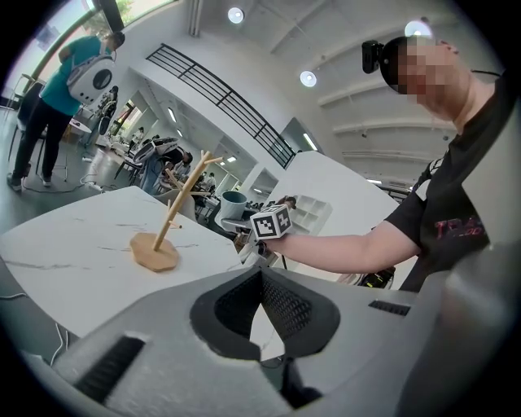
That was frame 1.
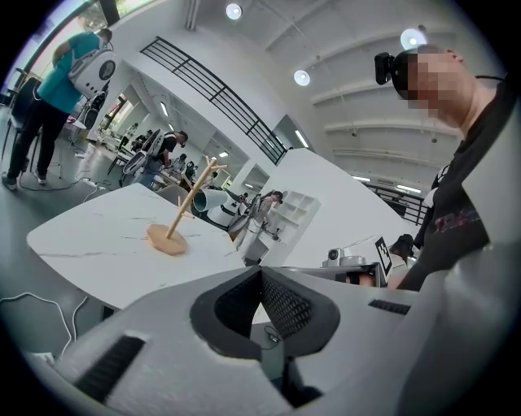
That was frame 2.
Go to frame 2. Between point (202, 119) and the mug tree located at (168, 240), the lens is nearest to the mug tree located at (168, 240).
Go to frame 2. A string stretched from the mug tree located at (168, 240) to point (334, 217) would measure 2.4 metres.
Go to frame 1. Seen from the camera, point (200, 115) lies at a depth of 2.7 metres.
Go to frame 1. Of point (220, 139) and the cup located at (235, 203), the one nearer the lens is the cup located at (235, 203).
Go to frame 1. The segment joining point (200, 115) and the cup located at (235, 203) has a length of 3.8 metres.
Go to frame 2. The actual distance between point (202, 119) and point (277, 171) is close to 2.8 metres.
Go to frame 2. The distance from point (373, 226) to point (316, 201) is 1.1 metres.
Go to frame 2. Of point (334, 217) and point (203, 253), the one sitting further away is point (334, 217).
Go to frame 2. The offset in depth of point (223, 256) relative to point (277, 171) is -3.4 metres.
